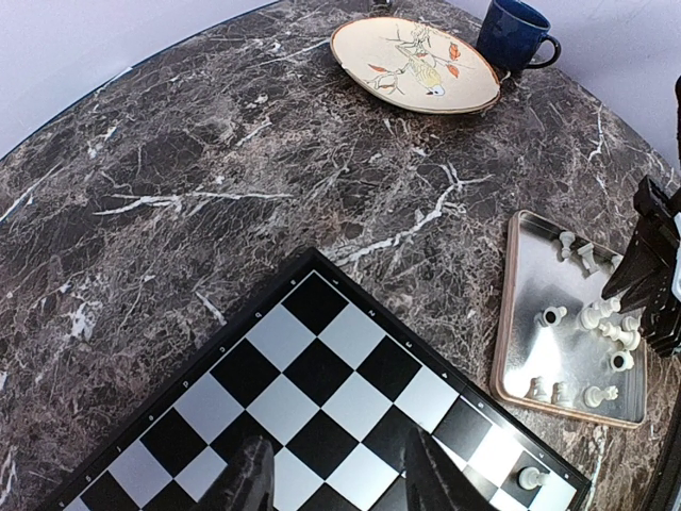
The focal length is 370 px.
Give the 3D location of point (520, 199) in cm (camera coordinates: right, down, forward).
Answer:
(18.3, -5.5, 31.8)

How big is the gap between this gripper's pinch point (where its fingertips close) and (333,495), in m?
0.121

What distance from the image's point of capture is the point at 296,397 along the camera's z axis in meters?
0.205

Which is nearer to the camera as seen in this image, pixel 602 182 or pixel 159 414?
pixel 159 414

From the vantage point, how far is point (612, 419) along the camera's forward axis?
0.695ft

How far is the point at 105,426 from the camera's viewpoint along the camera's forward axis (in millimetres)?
194

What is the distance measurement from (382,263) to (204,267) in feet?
0.429

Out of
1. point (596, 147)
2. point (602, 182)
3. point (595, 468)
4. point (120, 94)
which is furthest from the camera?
point (596, 147)

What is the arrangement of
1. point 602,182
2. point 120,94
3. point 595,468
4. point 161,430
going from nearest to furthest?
point 161,430 < point 595,468 < point 120,94 < point 602,182

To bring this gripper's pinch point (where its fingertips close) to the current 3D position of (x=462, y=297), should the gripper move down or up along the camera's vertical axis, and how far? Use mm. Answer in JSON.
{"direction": "up", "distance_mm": 23}

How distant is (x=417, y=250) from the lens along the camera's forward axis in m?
0.280

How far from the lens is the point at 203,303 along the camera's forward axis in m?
0.242

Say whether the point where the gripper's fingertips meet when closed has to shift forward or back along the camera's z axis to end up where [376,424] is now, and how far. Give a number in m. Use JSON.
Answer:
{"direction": "forward", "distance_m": 0.110}

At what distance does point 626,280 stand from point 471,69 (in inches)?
12.02

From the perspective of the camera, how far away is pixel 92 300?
9.08 inches

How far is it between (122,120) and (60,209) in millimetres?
112

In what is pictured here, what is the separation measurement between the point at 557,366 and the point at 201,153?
1.146 feet

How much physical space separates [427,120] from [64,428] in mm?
418

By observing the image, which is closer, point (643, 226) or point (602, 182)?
point (643, 226)

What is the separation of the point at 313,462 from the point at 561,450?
191 millimetres

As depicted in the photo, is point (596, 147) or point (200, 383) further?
point (596, 147)

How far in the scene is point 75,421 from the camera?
19.1 cm

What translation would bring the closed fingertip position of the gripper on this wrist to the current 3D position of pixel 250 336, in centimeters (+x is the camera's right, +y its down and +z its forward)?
(-5.2, -0.5, 12.7)

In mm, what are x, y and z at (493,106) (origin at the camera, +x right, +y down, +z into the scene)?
(193, -179, 382)

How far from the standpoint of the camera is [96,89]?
13.99 inches

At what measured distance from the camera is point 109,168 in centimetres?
28.4

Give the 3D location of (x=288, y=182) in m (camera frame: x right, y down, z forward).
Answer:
(-0.035, -0.061, 0.295)
